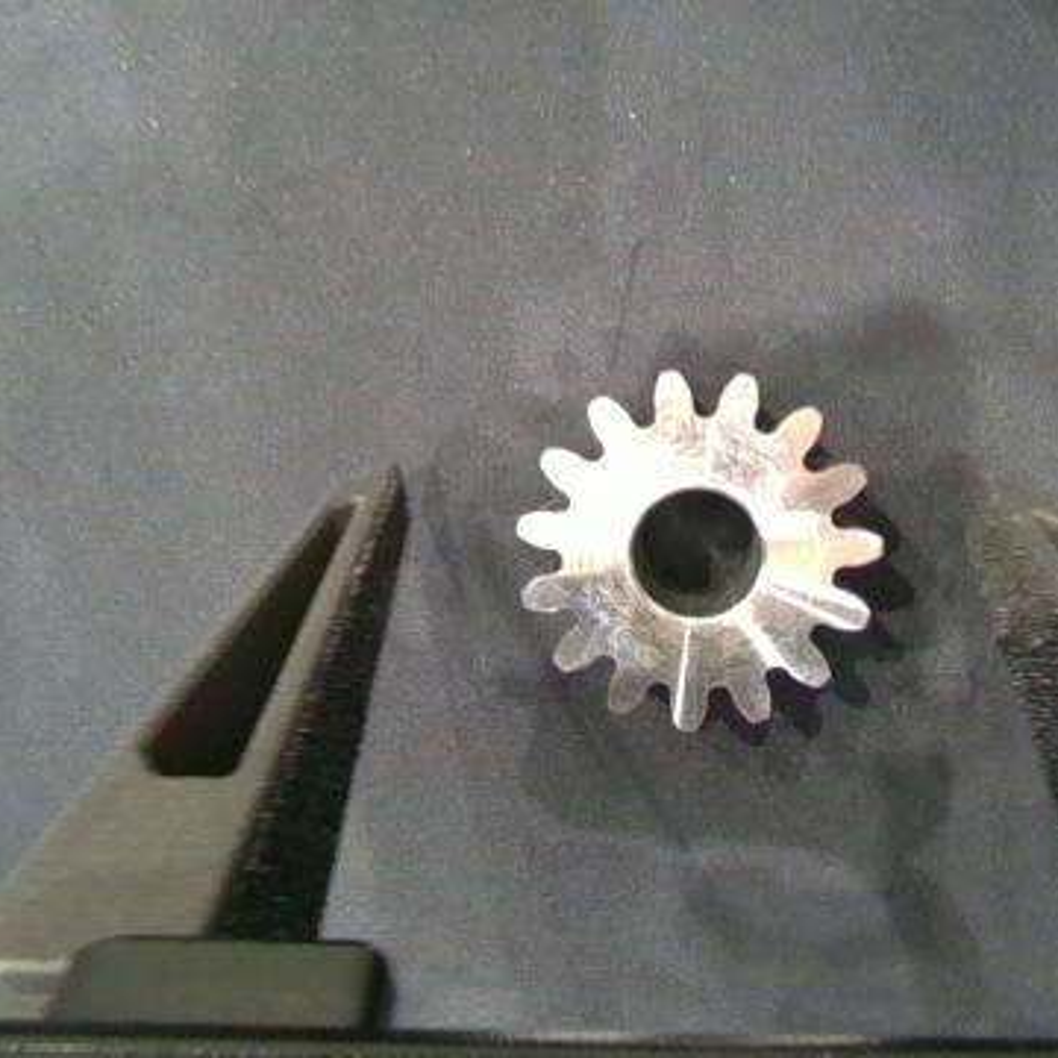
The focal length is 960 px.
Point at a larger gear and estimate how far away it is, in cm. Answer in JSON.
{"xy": [697, 539], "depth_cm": 13.1}
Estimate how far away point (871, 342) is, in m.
0.13
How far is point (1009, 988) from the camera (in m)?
0.14
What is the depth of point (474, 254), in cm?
13.2
